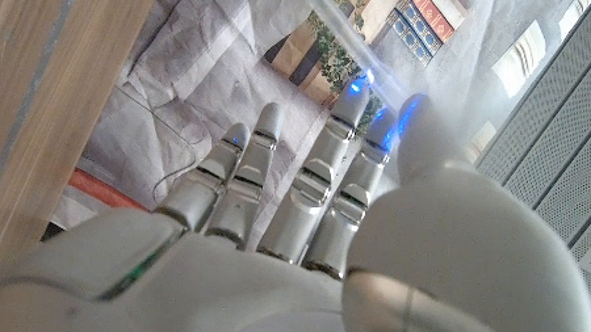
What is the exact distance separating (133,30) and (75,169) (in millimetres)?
308

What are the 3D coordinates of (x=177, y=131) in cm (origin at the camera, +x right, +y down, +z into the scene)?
(-25.9, -6.8, 64.7)

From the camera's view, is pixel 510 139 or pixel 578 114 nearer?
pixel 578 114

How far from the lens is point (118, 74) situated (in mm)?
590

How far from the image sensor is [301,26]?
63.8cm

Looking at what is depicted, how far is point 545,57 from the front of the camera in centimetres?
75.3

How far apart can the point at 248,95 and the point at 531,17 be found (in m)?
0.675

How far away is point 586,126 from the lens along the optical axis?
128.6cm

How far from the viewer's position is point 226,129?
2.162 feet

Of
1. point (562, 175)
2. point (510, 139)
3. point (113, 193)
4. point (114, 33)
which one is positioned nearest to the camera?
point (114, 33)

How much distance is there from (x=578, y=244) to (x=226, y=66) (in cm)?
137.7

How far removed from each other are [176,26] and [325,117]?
0.365 meters

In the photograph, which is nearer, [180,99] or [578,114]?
[180,99]

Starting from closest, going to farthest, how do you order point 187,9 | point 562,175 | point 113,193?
point 187,9 < point 113,193 < point 562,175

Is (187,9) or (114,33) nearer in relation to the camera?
(114,33)

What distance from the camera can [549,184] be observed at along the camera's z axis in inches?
50.50

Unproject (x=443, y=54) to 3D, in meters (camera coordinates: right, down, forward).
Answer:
(0.345, -0.240, 0.704)

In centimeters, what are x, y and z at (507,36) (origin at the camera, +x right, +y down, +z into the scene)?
(49.7, -28.0, 70.9)

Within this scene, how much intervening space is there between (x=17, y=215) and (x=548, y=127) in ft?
6.286

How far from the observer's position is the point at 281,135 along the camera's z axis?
2.289 feet

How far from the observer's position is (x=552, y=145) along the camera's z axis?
135.8 cm

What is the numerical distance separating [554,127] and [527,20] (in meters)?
0.968

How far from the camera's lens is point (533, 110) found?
1505mm
